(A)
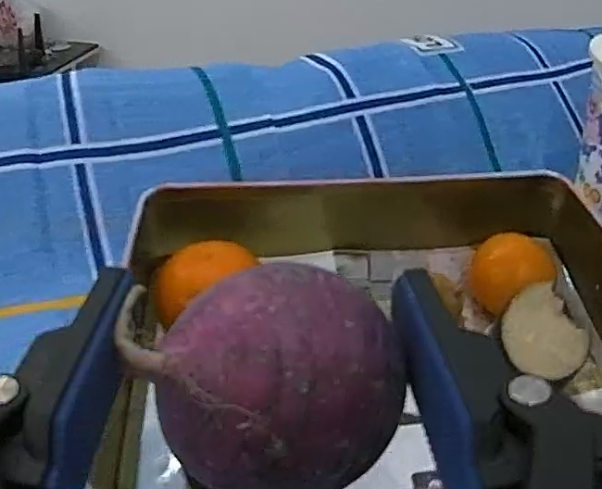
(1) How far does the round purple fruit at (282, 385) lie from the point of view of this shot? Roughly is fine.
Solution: 9 centimetres
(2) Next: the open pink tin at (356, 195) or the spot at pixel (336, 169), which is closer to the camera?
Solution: the open pink tin at (356, 195)
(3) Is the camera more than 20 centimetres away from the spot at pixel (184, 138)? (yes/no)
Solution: yes
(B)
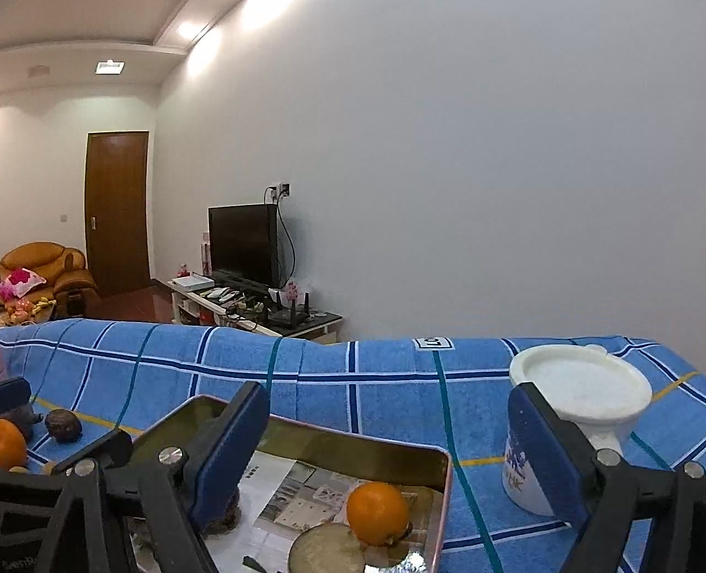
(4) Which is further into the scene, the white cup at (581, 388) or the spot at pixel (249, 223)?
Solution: the spot at pixel (249, 223)
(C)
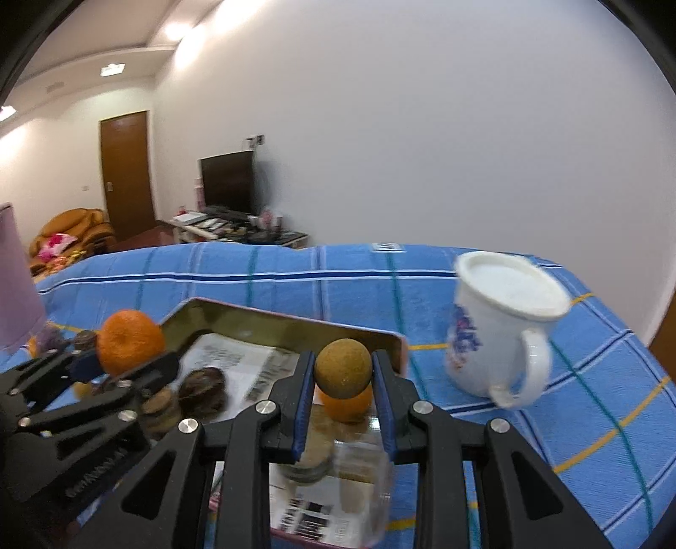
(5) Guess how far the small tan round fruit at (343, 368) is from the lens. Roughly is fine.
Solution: 10 centimetres
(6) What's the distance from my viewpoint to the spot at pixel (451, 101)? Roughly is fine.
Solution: 79 centimetres
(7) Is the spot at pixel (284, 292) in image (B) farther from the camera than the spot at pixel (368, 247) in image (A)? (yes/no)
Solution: yes
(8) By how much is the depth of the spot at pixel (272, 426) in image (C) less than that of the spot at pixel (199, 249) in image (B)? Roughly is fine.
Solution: 267 centimetres
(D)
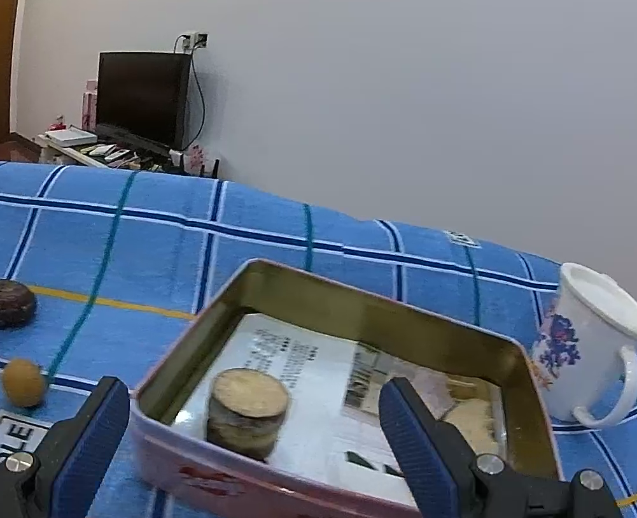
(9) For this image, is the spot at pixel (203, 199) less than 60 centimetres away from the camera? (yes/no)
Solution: yes
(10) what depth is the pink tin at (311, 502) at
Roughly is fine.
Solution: 12 centimetres
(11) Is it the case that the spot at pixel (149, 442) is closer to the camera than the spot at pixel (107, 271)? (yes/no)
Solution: yes
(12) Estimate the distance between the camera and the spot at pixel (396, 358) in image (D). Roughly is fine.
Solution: 27 centimetres
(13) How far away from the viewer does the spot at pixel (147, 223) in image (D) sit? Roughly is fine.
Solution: 29 centimetres
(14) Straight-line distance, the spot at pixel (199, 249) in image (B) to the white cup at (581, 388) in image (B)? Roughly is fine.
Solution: 299 centimetres
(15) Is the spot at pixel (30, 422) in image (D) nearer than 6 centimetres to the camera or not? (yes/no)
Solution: no
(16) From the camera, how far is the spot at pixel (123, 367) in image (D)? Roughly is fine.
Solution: 20 centimetres
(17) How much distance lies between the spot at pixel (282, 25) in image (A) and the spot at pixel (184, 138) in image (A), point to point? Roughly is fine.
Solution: 108 centimetres
